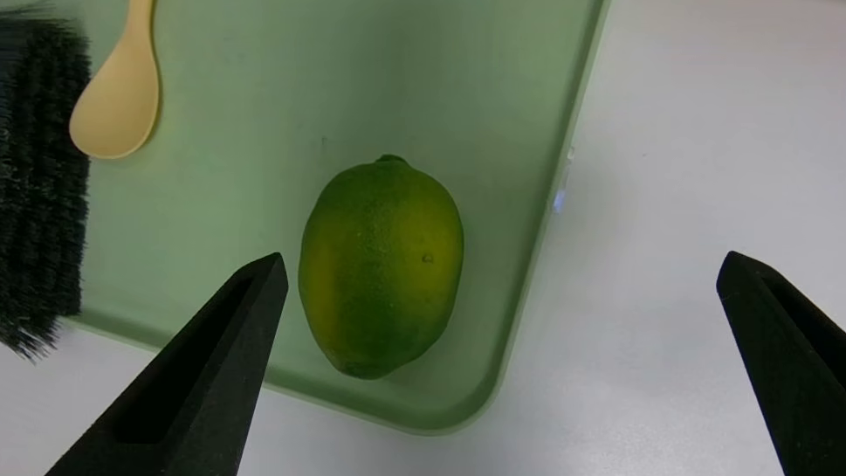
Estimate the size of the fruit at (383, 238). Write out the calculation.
Actual span ≈ 8.5 cm
Edge pixels: (365, 379), (395, 156)
Apparent span = √((395 - 365)² + (379 - 156)²) = 225 px
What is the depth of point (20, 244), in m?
0.25
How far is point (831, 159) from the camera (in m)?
0.24
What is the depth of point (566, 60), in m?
0.25
